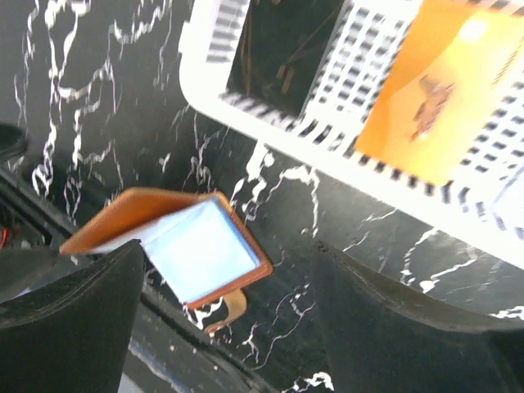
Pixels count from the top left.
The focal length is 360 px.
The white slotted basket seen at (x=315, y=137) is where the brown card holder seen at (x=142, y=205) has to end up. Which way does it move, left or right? right
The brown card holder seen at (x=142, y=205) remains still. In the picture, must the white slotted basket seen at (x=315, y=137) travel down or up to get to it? down
